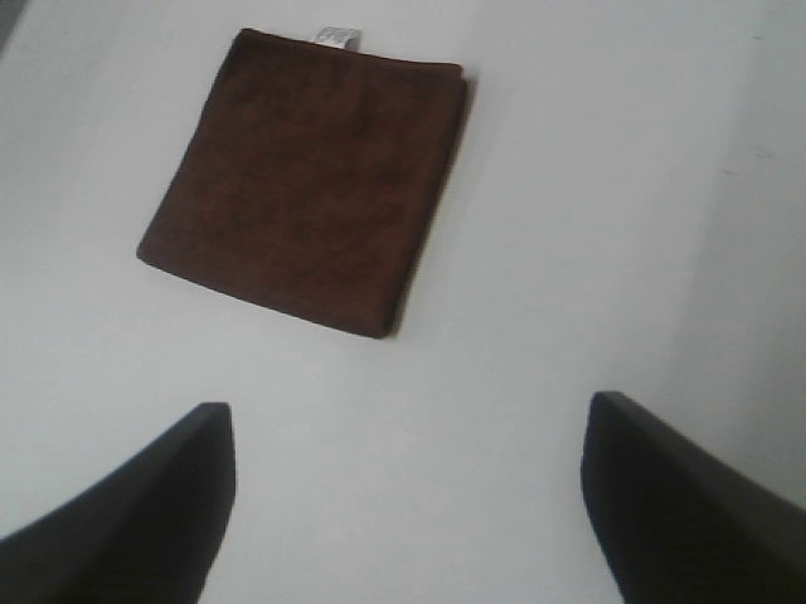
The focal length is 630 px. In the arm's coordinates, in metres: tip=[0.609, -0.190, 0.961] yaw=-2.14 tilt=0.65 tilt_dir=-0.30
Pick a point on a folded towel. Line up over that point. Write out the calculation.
Folded towel: at (309, 189)
Going straight down, the gripper lands at: (472, 445)
Gap right in the image ≈ -0.088 m
Gap up in the image ≈ 0.139 m
Image right, in the arm's axes = (cos(yaw), sin(yaw)) = (cos(-2.14), sin(-2.14)) = (-0.539, -0.842)
Image up, in the arm's axes = (-sin(yaw), cos(yaw)) = (0.842, -0.539)
Move = gap right × image right + gap up × image up = -0.088 × (-0.539, -0.842) + 0.139 × (0.842, -0.539) = (0.164, -0.001) m
New position = tip + move = (0.609, -0.190) + (0.164, -0.001) = (0.773, -0.191) m
Length of the move = √(0.164² + (-0.001)²) = 0.164 m
Lined up before moving (within 0.02 m)? 0.164 ≥ 0.02, so no
